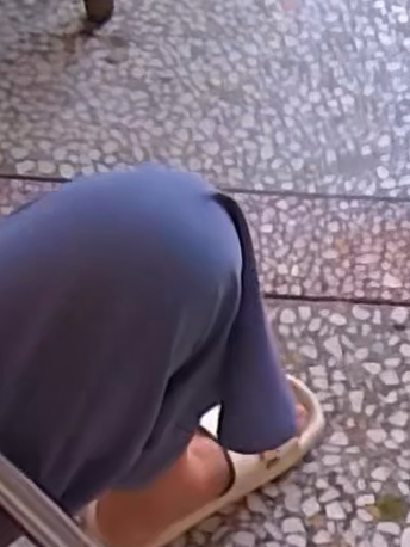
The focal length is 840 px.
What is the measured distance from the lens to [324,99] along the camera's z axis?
41.84 inches

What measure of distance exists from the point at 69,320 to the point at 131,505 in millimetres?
320

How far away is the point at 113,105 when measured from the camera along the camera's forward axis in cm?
107.2

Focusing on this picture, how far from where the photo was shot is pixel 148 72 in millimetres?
1100

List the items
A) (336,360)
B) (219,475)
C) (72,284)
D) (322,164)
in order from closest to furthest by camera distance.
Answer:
1. (72,284)
2. (219,475)
3. (336,360)
4. (322,164)

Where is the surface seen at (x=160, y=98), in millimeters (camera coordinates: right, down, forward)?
(-57, -224, 1075)

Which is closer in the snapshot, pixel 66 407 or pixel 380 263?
pixel 66 407

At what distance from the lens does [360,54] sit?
1.11 metres

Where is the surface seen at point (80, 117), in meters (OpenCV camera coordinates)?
(-0.157, -0.196, 1.057)

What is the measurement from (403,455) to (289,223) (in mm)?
288

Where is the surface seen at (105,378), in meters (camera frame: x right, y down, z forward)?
(-0.054, 0.057, 0.460)

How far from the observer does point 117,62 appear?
111.0 centimetres

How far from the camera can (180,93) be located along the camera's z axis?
1074 mm

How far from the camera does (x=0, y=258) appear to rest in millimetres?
454

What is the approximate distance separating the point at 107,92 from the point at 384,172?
1.209ft

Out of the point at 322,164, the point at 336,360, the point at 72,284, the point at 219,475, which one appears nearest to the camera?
the point at 72,284

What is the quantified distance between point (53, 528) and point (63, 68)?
785mm

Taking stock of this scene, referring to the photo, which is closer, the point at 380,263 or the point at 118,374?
the point at 118,374

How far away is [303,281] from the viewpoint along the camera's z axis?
927 mm

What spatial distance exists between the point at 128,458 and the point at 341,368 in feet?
1.38

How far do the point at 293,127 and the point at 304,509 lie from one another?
463mm

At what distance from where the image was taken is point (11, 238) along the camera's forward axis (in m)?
0.45

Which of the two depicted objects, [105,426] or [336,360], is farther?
[336,360]
